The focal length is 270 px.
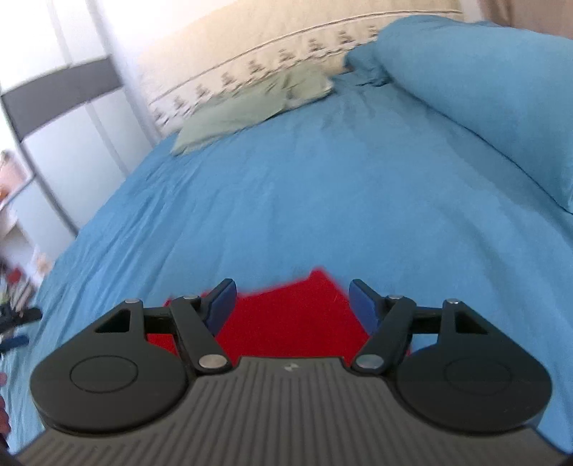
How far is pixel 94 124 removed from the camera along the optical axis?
1026mm

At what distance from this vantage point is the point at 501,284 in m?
0.19

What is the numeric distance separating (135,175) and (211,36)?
0.78 m

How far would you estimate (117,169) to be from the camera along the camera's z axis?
3.833 ft

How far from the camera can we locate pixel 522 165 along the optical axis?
0.838 ft

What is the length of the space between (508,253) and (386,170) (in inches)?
9.42

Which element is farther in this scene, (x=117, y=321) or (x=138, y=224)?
(x=138, y=224)

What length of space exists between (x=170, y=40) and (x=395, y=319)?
1568mm

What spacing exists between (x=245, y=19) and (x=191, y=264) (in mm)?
1215

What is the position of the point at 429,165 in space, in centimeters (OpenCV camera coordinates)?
(20.6, -9.0, 36.6)

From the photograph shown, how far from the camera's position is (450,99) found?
1.297ft

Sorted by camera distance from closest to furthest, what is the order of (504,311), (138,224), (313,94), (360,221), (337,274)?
(504,311), (337,274), (360,221), (138,224), (313,94)

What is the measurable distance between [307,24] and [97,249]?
124.3 cm

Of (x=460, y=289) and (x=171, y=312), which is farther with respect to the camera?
(x=460, y=289)

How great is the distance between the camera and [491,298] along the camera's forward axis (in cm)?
18.5

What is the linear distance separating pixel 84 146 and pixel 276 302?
4.218 ft

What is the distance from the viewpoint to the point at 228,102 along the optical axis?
3.188 feet

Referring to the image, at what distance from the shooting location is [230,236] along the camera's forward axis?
0.41 m

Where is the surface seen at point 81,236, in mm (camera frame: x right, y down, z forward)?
(-710, 41, 688)

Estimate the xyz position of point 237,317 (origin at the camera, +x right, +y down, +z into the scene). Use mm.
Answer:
(-61, 100, 271)

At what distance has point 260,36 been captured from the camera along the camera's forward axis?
104.9 centimetres

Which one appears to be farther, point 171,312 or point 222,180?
point 222,180

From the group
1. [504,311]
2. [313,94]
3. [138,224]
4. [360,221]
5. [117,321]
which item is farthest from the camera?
[313,94]
